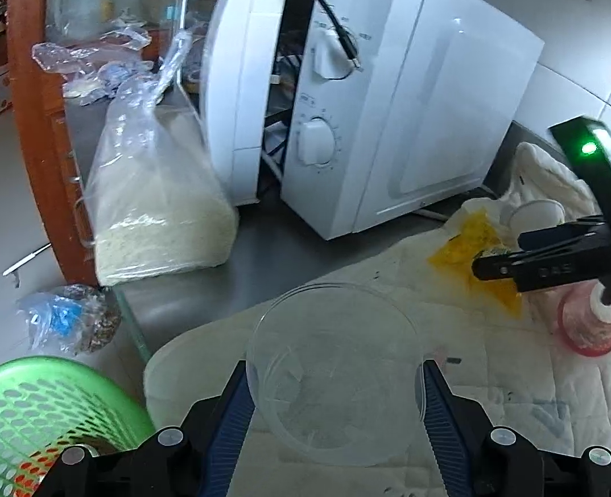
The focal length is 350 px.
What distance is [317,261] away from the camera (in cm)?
30.6

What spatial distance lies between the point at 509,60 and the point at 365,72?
203 millimetres

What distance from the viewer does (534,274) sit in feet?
0.621

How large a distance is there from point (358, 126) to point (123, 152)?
0.616 feet

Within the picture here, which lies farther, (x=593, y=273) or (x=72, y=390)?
(x=72, y=390)

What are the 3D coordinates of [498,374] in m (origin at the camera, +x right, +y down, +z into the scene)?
(0.153, 0.099, 0.236)

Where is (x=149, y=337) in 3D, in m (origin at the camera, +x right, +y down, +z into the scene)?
(-0.113, 0.061, 0.229)

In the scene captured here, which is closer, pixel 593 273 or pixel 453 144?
pixel 593 273

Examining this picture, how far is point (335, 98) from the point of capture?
0.243 meters

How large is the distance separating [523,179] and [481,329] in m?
0.269

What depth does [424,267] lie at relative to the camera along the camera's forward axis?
0.314 metres

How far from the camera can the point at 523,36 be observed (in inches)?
10.70

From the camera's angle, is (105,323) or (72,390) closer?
(72,390)

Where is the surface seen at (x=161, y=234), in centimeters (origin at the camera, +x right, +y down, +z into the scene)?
(-10.7, -1.2, 24.5)

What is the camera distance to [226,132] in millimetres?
275

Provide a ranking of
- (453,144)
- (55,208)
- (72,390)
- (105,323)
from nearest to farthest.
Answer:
(72,390), (453,144), (55,208), (105,323)

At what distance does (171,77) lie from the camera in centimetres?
27.6

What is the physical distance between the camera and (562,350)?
26.3 centimetres

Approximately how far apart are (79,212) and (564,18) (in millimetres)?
1216

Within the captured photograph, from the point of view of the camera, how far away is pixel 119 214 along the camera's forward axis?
23.1 cm

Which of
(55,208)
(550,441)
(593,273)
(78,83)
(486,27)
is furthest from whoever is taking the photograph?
(55,208)

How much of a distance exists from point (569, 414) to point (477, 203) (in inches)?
10.34

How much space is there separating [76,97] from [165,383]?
67.1cm
